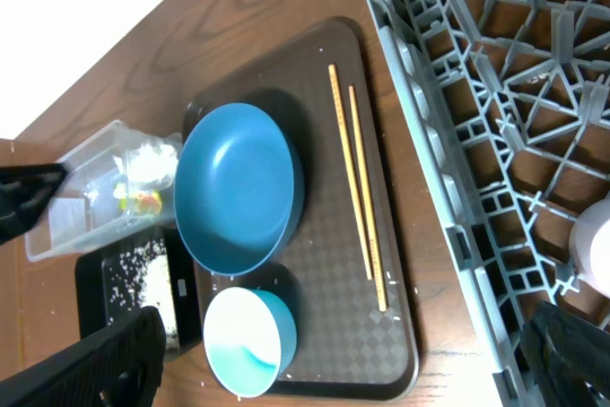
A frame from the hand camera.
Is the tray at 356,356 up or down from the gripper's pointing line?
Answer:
down
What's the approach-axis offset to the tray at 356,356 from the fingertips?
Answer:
8 inches
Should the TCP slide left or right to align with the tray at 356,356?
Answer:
right
